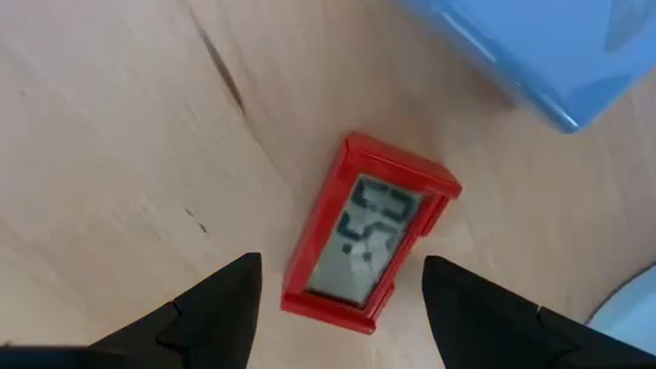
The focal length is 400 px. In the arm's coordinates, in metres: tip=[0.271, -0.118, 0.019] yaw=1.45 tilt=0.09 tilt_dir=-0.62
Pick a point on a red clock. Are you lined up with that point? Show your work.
Red clock: pixel (370, 234)
Spot straight below the gripper: (338, 237)
Offset right in the image ≈ 0.011 m
Offset up in the image ≈ 0.001 m
Image right, in the arm's axes = (cos(yaw), sin(yaw)) = (cos(1.45), sin(1.45)) = (0.121, 0.993)
Image up, in the arm's axes = (-sin(yaw), cos(yaw)) = (-0.993, 0.121)
Move = offset right × image right + offset up × image up = 0.011 × (0.121, 0.993) + 0.001 × (-0.993, 0.121) = (0.000, 0.011) m
New position = tip + move = (0.271, -0.118) + (0.000, 0.011) = (0.271, -0.107) m
Length of the move = √(0.000² + 0.011²) = 0.011 m
Lined up (within 0.02 m)? 0.011 < 0.02, so yes
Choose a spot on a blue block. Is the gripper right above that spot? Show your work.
Blue block: pixel (532, 34)
Spot straight below the gripper: (338, 237)
Offset right in the image ≈ 0.041 m
Offset up in the image ≈ 0.060 m
Image right, in the arm's axes = (cos(yaw), sin(yaw)) = (cos(1.45), sin(1.45)) = (0.121, 0.993)
Image up, in the arm's axes = (-sin(yaw), cos(yaw)) = (-0.993, 0.121)
Move = offset right × image right + offset up × image up = 0.041 × (0.121, 0.993) + 0.060 × (-0.993, 0.121) = (-0.055, 0.048) m
New position = tip + move = (0.271, -0.118) + (-0.055, 0.048) = (0.216, -0.070) m
Length of the move = √((-0.055)² + 0.048²) = 0.073 m
Lined up (within 0.02 m)? 0.073 ≥ 0.02, so no
